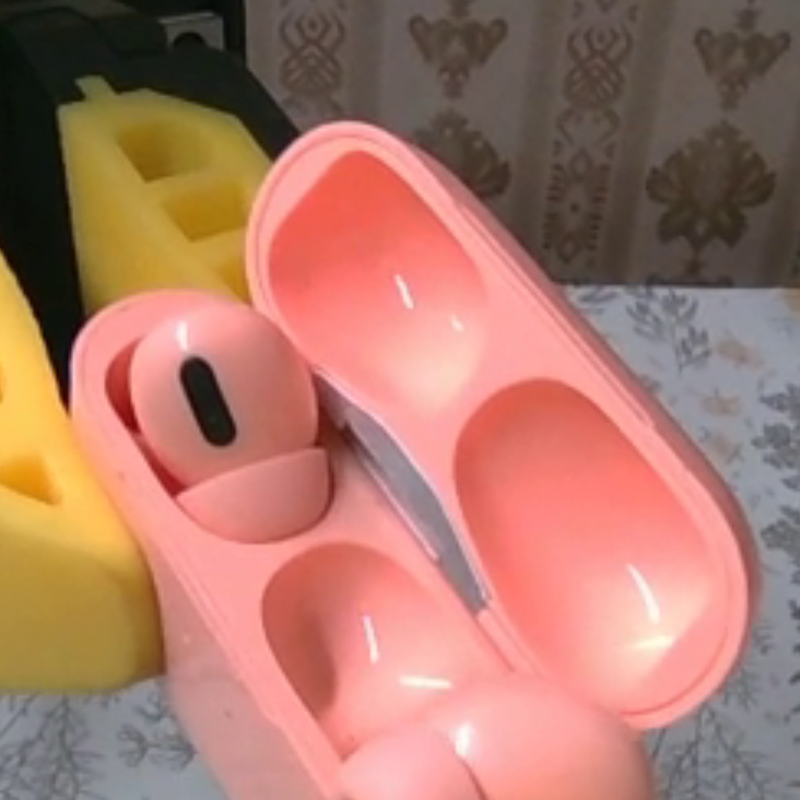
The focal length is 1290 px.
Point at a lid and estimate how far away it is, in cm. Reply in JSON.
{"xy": [601, 532], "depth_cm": 10.3}
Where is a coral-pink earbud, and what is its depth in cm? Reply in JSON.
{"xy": [221, 391], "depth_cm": 10.5}
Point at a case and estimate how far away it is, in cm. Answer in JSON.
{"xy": [418, 680], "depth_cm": 10.5}
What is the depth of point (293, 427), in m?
0.108
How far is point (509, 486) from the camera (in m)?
0.105
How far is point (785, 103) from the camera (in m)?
0.653
